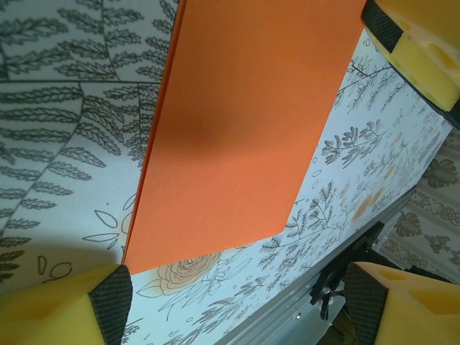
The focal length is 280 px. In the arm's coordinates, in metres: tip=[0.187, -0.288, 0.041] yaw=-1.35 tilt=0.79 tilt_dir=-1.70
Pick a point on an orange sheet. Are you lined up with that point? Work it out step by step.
Orange sheet: pixel (257, 66)
Going straight down, the gripper lands at: (189, 229)
Offset right in the picture ≈ 0.036 m
Offset up in the picture ≈ 0.054 m
Picture right, in the arm's axes = (cos(yaw), sin(yaw)) = (cos(-1.35), sin(-1.35)) = (0.219, -0.976)
Picture up, in the arm's axes = (-sin(yaw), cos(yaw)) = (0.976, 0.219)
Move = offset right × picture right + offset up × picture up = 0.036 × (0.219, -0.976) + 0.054 × (0.976, 0.219) = (0.061, -0.023) m
Goal = tip + move = (0.187, -0.288) + (0.061, -0.023) = (0.248, -0.311) m
Distance to move = √(0.061² + (-0.023)²) = 0.065 m
Lined up (within 0.02 m)? 0.065 ≥ 0.02, so no
